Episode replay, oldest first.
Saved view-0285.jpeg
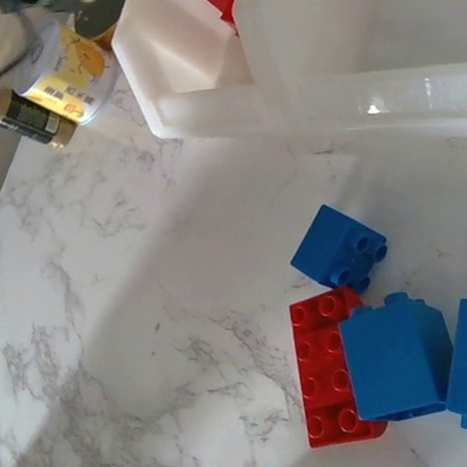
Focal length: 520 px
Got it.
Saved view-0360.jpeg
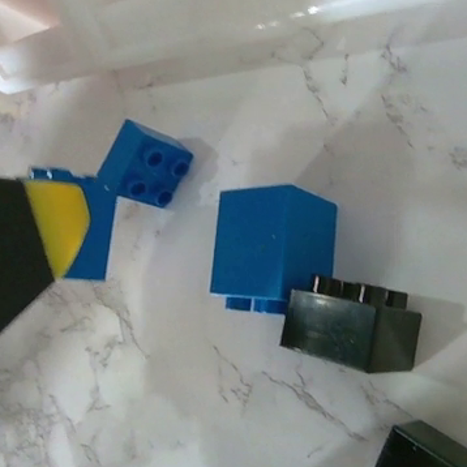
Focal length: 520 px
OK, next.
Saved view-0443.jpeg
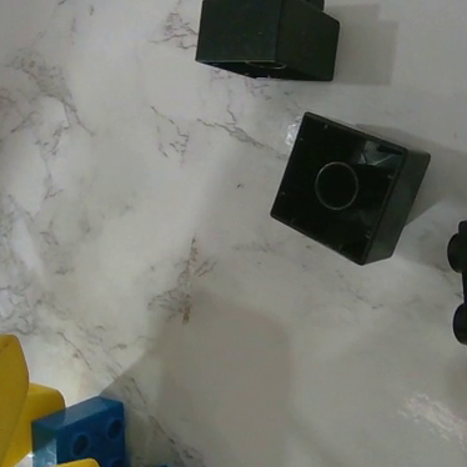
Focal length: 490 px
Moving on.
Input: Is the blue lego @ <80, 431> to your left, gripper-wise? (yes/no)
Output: yes
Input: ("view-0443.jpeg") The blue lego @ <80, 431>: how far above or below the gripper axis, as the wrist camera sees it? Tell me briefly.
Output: Looks like 10.6 cm down.
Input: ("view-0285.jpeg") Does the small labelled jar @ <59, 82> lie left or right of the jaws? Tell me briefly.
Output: Left.
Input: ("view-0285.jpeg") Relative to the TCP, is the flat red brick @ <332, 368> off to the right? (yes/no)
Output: yes
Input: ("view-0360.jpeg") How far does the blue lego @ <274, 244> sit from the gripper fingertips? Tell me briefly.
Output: Roughly 8.2 cm.
